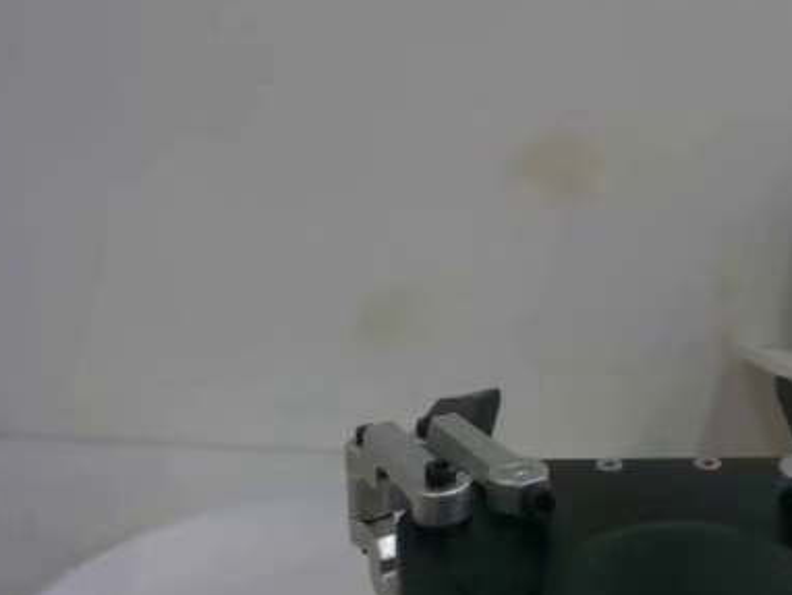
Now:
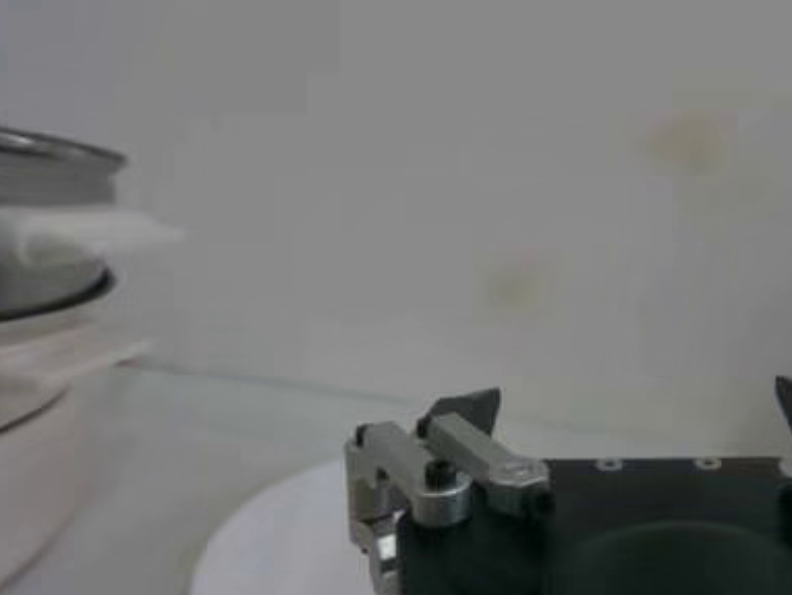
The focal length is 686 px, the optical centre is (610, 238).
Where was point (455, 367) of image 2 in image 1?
[329, 406]
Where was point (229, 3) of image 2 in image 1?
[56, 31]
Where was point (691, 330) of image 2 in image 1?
[575, 351]
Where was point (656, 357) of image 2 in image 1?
[541, 381]
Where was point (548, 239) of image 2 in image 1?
[423, 267]
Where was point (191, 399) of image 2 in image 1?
[19, 465]
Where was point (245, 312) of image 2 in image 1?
[89, 363]
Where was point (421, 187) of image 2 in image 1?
[284, 220]
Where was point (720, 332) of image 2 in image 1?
[605, 351]
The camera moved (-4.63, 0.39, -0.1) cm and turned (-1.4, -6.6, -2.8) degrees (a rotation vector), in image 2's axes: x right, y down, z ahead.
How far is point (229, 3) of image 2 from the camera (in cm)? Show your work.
In image 1: (56, 31)
Lens distortion: too large to triangulate
Depth by eye ≈ 66.6 cm
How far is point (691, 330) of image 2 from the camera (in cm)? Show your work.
In image 1: (575, 351)
Lens distortion: small
Corrected for the turn = (575, 351) rotated by (1.4, 6.6, 2.8) degrees = (649, 334)
Disparity in x = 649 − 691 = -42 px
Pixels from centre = 649 − 610 = 39 px
Depth = (focal length × move right − pixels from centre × move ahead) / disparity = (686 × (-4.63) − 39 × (-0.1)) / (-42) = (-3176.18 − (-3.9)) / (-42) = -3172.28 / (-42) = 75.5 cm
